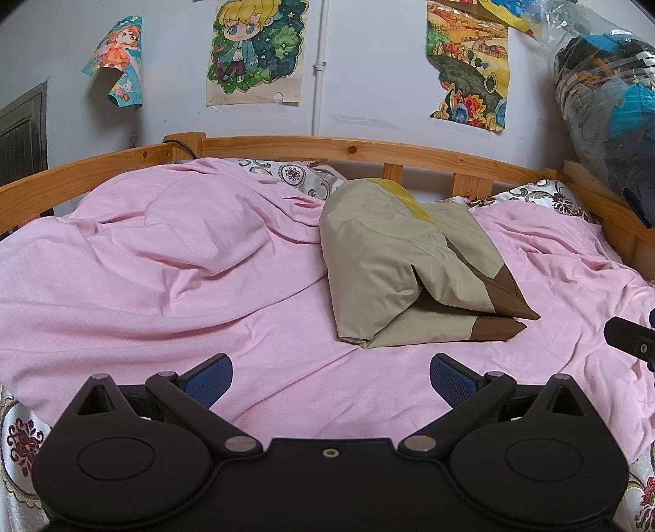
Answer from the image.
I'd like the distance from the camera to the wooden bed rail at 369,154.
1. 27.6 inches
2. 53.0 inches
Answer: 1.
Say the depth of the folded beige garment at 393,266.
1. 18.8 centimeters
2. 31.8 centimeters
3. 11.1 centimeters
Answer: 2.
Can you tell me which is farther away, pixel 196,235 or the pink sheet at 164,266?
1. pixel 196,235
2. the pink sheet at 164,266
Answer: 1.
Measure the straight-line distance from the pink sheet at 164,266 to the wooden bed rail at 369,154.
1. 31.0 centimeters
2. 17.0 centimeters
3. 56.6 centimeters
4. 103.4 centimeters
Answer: 3.
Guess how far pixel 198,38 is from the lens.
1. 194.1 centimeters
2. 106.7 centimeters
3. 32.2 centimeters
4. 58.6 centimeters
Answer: 4.
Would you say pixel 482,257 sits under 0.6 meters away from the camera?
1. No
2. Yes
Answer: 2.
